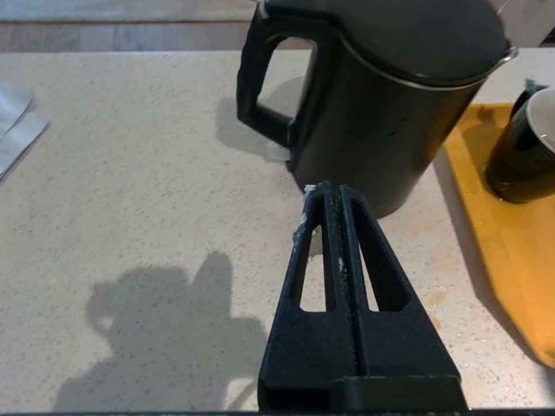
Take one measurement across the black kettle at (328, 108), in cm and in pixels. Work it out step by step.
Actual size ≈ 17.5 cm
Edge pixels: (237, 108), (465, 108)
Size in the image = 465 - 237 = 228 px
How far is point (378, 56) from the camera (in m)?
0.226
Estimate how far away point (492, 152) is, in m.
0.396
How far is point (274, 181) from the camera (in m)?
0.388
